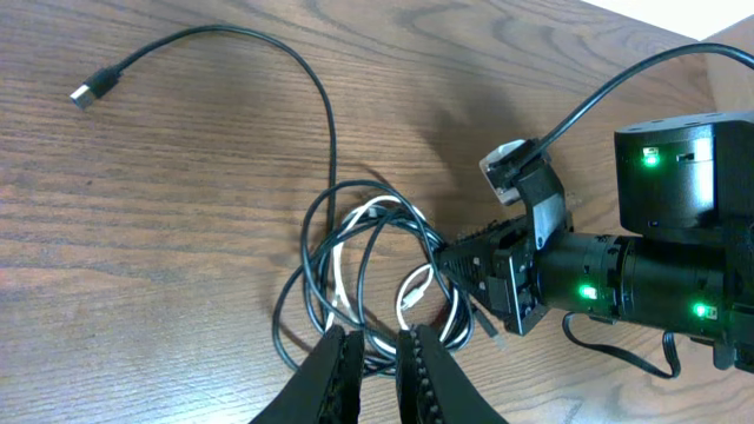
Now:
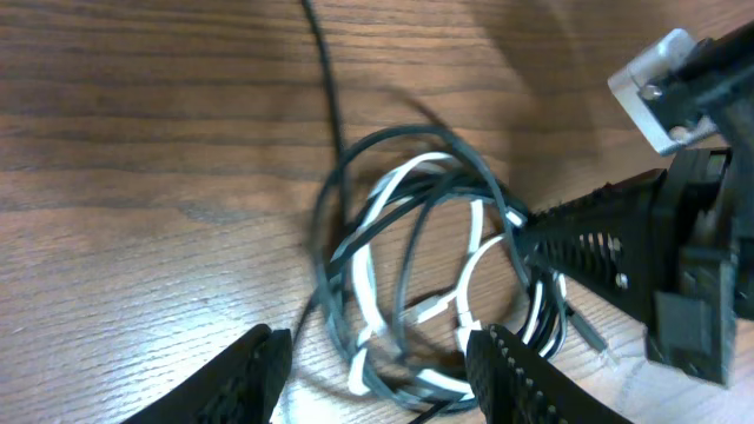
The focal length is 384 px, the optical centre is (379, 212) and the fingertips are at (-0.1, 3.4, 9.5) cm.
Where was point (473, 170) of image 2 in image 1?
[406, 209]
